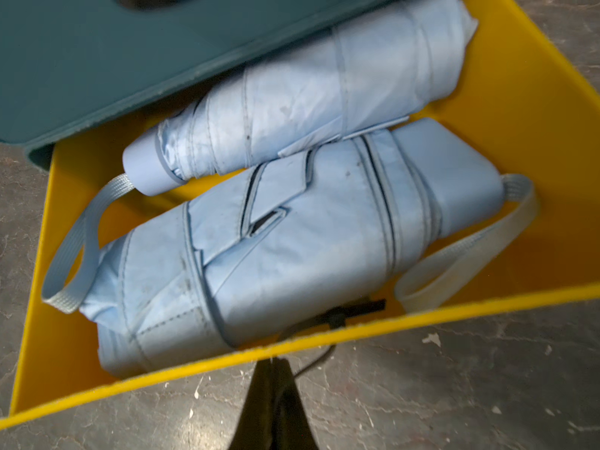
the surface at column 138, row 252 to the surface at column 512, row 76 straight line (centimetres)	15.2
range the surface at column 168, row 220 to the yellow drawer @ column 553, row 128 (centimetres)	14.0
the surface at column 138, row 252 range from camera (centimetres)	10.0
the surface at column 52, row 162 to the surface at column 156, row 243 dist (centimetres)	6.0
